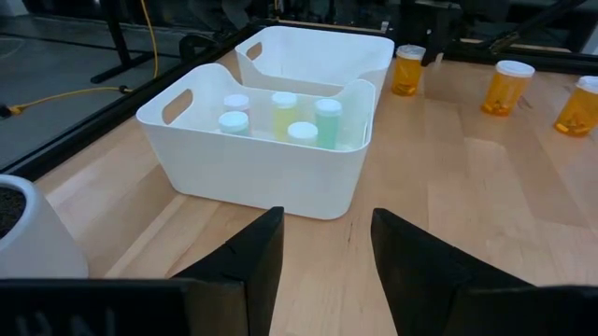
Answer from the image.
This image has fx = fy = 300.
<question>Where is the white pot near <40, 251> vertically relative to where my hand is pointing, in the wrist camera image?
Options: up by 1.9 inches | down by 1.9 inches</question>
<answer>down by 1.9 inches</answer>
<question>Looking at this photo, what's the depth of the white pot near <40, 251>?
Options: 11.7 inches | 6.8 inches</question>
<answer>6.8 inches</answer>
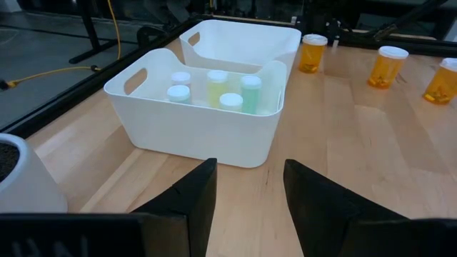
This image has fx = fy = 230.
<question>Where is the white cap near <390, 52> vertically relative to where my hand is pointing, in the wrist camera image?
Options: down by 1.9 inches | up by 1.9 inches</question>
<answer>up by 1.9 inches</answer>
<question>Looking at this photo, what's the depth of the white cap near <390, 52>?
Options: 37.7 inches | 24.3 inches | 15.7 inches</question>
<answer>15.7 inches</answer>
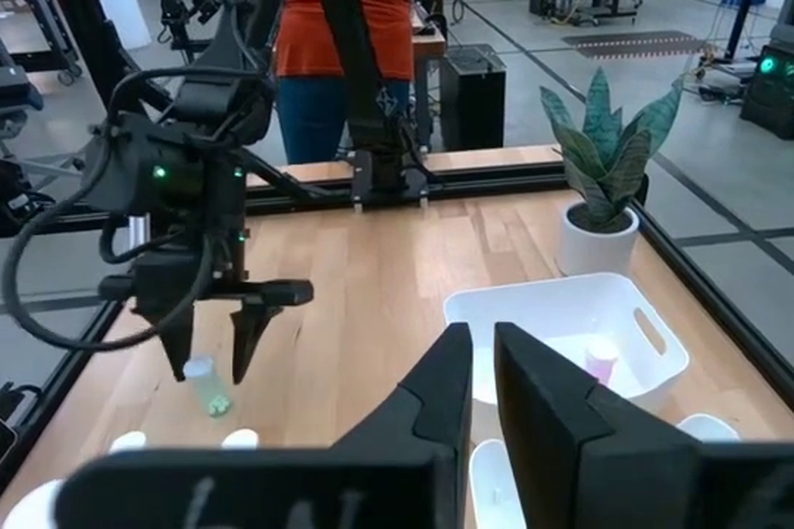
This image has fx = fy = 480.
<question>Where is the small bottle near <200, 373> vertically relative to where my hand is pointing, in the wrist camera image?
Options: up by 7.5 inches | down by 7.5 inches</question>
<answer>down by 7.5 inches</answer>
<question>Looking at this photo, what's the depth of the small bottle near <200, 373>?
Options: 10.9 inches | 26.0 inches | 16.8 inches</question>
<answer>16.8 inches</answer>
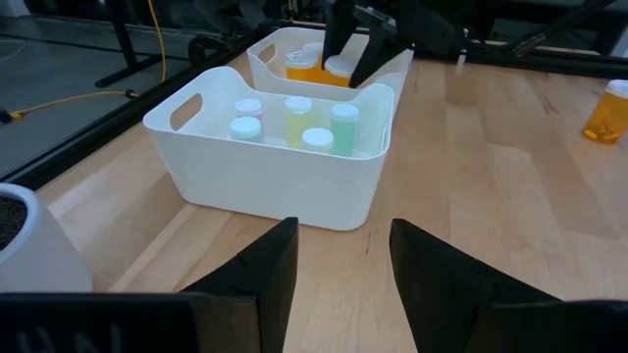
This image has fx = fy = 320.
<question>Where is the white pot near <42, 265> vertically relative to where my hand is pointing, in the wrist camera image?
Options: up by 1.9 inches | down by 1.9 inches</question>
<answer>down by 1.9 inches</answer>
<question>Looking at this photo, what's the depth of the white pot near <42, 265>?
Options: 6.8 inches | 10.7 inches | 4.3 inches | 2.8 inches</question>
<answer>6.8 inches</answer>
